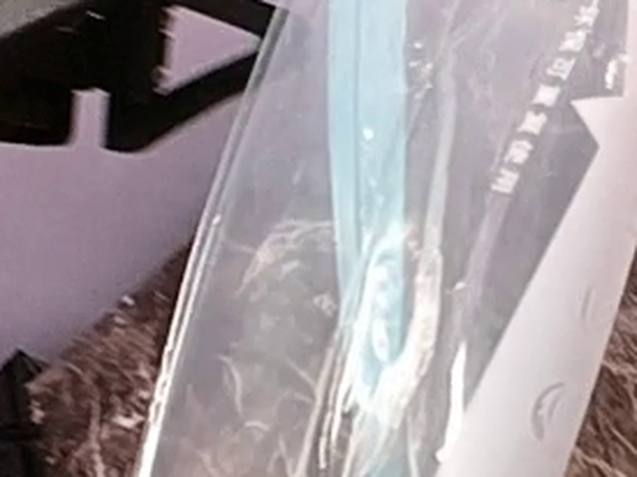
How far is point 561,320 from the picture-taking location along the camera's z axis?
9.1cm

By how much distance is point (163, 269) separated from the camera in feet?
1.935

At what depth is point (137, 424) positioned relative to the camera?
1.541 ft

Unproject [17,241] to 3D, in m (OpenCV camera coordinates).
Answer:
(-0.234, -0.002, 0.591)

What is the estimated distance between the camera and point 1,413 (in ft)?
1.888

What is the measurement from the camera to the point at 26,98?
230mm

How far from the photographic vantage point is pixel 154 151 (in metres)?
0.603

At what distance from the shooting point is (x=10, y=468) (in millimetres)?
502

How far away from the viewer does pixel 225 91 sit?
0.801 feet

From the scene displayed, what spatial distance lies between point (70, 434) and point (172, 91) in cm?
33.2

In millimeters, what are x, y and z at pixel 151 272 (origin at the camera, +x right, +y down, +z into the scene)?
(-126, 24, 595)

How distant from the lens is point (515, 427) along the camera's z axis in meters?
0.089

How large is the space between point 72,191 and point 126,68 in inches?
14.41

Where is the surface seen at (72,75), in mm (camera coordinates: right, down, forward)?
(-80, -54, 249)

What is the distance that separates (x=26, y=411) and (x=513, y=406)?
536 mm
